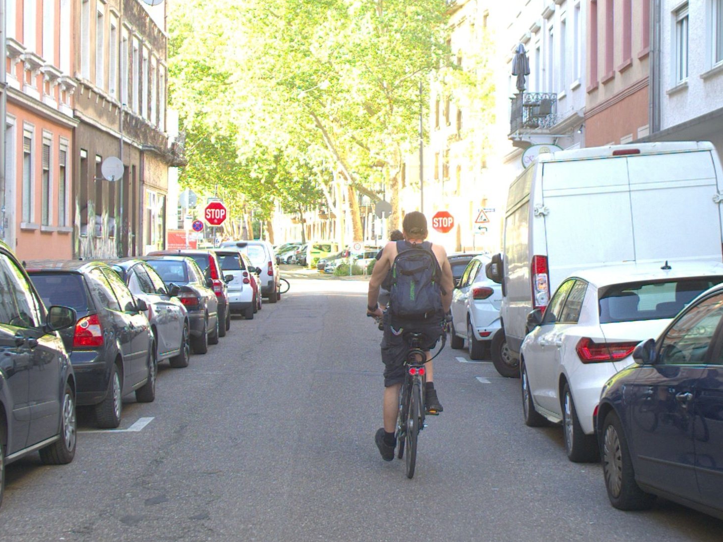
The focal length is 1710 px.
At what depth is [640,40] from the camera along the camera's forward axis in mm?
34175

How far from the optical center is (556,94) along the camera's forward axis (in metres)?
47.7

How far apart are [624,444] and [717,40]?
17.7m

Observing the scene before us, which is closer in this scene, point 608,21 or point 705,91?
point 705,91

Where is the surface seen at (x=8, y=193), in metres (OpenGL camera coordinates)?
(-6.31, 1.37, -30.50)

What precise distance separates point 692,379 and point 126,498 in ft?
11.7

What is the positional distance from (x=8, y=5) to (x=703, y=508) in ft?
77.9

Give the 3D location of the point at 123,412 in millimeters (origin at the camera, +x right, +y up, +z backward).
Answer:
(-2013, -1190, -14429)

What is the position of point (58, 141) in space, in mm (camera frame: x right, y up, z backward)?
(-6320, 2682, -35551)

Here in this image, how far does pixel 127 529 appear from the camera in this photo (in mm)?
9282

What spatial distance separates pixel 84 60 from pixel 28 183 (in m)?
7.33

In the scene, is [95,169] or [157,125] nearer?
[95,169]

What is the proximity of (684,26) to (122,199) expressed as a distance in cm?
1997

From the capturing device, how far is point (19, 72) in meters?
30.8

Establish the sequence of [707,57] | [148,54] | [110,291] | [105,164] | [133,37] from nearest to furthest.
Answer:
[110,291], [707,57], [105,164], [133,37], [148,54]

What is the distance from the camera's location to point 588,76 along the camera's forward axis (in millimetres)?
41738

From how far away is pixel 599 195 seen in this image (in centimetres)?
1642

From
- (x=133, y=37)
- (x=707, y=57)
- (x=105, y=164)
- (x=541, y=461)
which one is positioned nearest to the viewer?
(x=541, y=461)

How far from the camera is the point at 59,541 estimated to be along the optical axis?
9020mm

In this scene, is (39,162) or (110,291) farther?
(39,162)

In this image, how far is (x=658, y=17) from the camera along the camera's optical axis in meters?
32.1

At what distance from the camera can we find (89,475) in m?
11.5

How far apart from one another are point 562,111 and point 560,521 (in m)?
36.3
